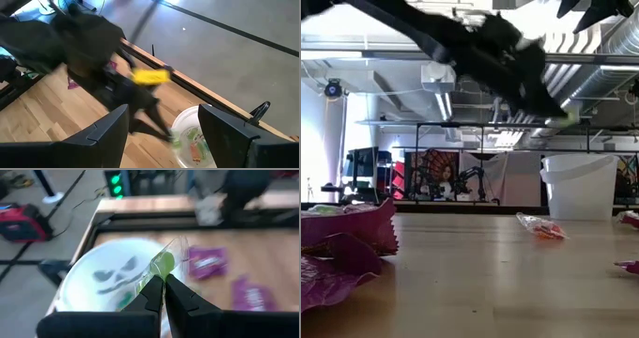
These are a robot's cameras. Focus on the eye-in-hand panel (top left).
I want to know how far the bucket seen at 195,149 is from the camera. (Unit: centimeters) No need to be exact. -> 41 centimeters
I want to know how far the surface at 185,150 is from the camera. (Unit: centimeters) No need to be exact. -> 41 centimeters
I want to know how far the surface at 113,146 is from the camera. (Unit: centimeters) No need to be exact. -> 7 centimeters
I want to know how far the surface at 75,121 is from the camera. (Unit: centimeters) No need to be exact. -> 51 centimeters
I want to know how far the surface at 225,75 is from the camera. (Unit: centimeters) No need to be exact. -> 148 centimeters
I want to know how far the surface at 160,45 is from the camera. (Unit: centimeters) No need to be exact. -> 180 centimeters
